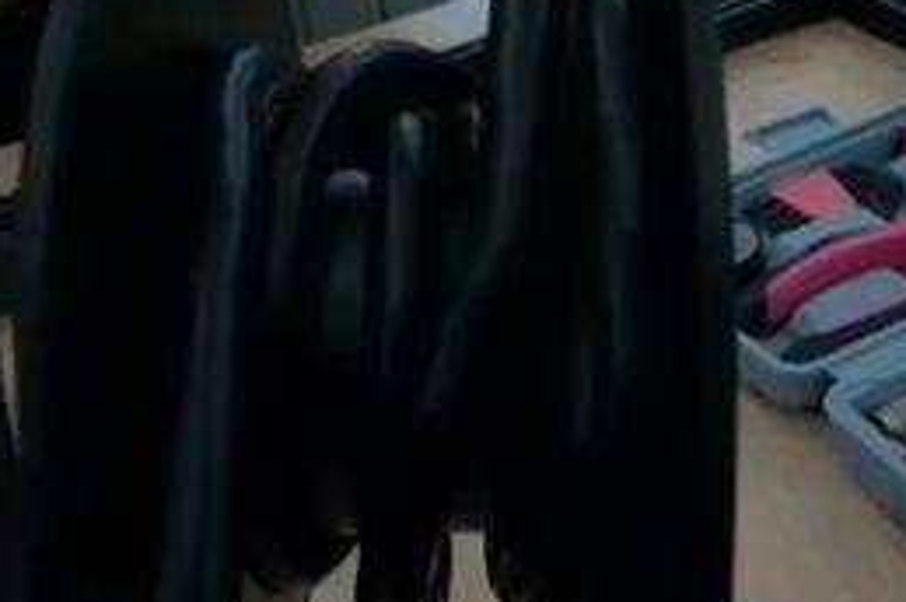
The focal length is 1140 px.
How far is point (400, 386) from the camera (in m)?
0.086
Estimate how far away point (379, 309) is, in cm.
8.6
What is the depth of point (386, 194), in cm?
8.9
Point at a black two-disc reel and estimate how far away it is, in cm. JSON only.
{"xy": [379, 309], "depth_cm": 8.6}
